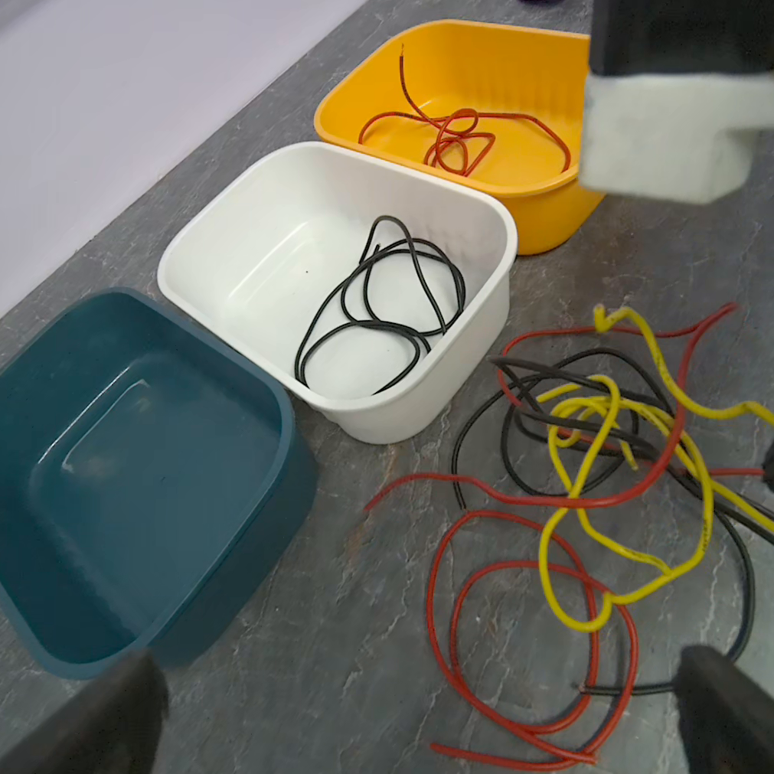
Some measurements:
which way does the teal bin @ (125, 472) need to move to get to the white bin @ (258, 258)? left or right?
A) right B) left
A
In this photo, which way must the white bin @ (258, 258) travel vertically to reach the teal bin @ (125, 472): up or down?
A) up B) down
B
